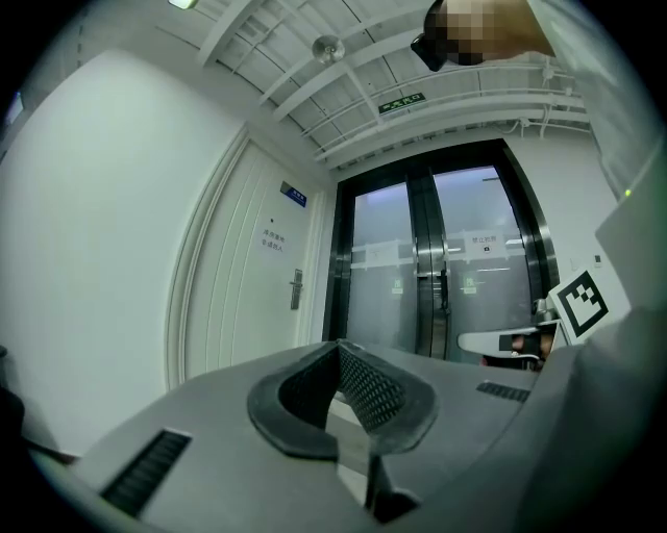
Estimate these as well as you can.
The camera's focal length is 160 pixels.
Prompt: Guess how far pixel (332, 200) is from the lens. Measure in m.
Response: Close to 1.726m.

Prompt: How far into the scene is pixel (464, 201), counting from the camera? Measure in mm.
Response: Roughly 1061mm.

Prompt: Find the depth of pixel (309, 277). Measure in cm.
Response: Roughly 136.2cm.

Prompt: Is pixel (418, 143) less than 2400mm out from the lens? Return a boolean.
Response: True

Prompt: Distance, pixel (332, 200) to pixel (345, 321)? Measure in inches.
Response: The distance is about 52.0in.

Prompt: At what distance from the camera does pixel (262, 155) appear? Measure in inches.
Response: Its depth is about 40.9in.

